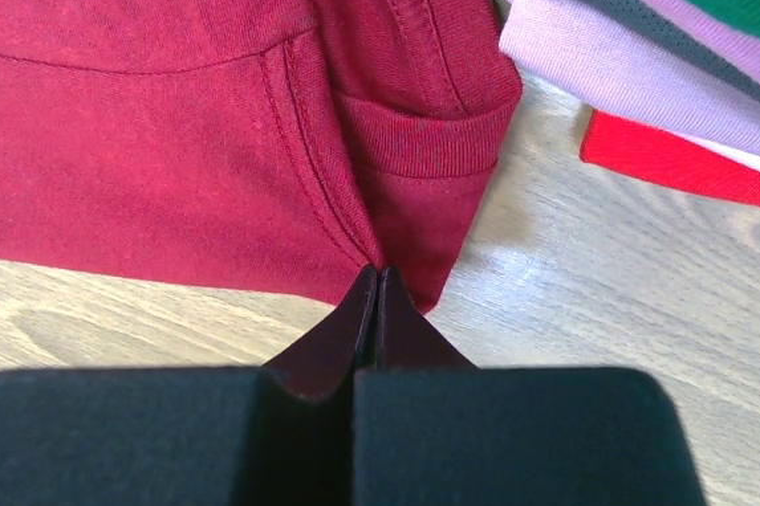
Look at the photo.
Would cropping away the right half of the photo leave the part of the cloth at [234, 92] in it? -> yes
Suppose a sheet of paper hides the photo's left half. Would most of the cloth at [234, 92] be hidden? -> yes
